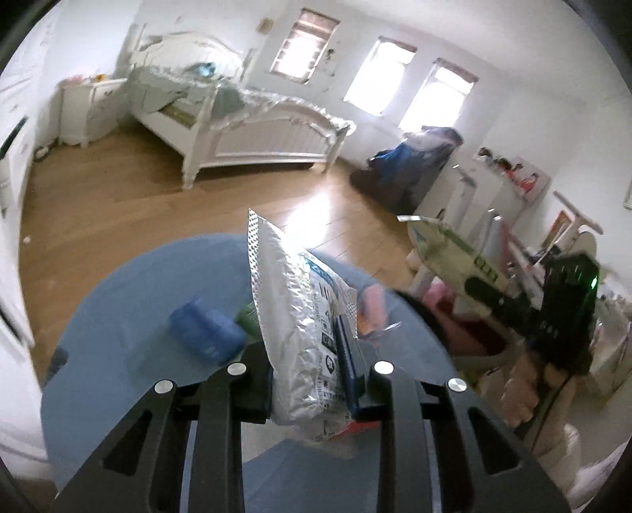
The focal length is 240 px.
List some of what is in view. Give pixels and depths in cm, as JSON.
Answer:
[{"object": "round blue table", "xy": [119, 316], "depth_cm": 19.2}, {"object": "white bed", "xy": [253, 130], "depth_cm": 152.4}]

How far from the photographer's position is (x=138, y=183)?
4.068 feet

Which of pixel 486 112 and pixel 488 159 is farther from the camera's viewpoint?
pixel 486 112

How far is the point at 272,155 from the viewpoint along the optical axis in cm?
190.5

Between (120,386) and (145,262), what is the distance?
15.7 centimetres

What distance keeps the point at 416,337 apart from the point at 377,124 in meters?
3.598

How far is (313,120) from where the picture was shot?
193.3cm

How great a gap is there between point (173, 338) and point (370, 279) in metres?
0.332

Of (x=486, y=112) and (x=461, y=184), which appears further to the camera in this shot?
(x=486, y=112)

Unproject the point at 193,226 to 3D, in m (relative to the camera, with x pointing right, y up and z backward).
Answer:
(-0.625, 0.196, -1.186)

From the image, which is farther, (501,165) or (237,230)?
(501,165)

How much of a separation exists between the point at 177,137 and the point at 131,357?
63.56 inches

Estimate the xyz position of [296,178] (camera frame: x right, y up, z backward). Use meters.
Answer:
(-0.135, 0.825, -2.282)

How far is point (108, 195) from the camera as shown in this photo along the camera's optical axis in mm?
1044

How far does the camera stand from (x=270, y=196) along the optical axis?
5.827 feet

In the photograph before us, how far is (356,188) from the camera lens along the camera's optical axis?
2.874 m

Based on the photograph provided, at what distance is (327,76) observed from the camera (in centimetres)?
310.7

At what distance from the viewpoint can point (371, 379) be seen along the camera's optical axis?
0.074 meters
